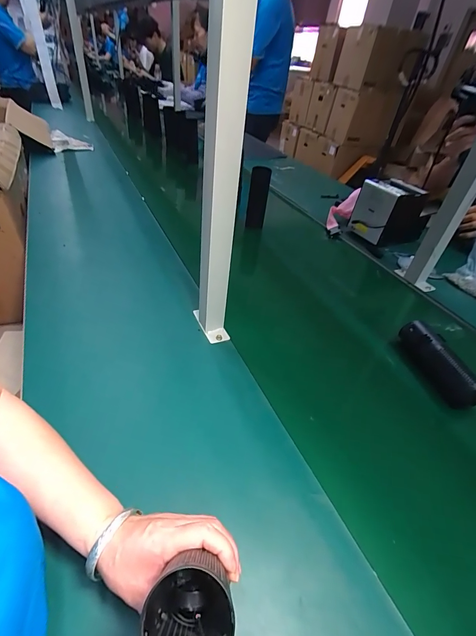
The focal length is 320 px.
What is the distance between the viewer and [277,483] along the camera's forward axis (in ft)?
1.34

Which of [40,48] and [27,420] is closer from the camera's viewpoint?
[27,420]

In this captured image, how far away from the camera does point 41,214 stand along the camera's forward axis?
0.96 meters

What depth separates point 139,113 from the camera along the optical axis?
2.32 m

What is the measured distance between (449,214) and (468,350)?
0.35 metres

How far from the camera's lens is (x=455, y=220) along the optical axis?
0.73m

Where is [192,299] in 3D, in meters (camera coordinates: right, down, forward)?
(-0.097, -0.036, 0.665)

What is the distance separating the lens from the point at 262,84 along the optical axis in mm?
2372

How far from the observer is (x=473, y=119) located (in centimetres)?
95.8

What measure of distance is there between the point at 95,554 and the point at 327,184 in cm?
141.6

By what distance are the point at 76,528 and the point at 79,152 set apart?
1651 millimetres

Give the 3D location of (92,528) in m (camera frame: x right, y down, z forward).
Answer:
(-0.128, 0.185, 0.263)

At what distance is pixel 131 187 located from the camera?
1.17m

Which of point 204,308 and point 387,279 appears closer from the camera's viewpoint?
point 204,308

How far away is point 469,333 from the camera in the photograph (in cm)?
83.0

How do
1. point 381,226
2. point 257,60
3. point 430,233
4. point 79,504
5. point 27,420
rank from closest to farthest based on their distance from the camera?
point 79,504 → point 27,420 → point 430,233 → point 381,226 → point 257,60

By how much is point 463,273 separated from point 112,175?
1.27m

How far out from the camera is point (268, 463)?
1.414 ft

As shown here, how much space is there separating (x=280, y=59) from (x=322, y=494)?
254.4cm

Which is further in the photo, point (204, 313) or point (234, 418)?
point (204, 313)

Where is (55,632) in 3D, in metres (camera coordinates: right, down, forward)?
(-0.170, 0.294, 0.273)

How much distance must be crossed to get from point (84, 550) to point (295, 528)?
0.23 meters

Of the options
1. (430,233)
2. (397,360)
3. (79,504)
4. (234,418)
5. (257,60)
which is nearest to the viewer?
(79,504)
